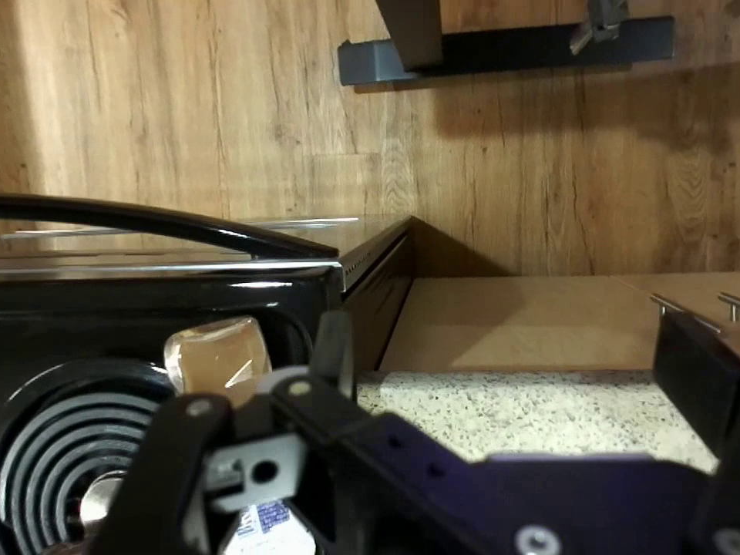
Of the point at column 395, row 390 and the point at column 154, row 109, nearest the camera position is the point at column 395, row 390.
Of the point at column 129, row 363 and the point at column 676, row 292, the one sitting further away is the point at column 676, row 292.
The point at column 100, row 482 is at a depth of 42.5 cm.
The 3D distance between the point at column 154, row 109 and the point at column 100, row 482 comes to 110.6 cm.
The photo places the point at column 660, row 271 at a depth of 121.9 cm.
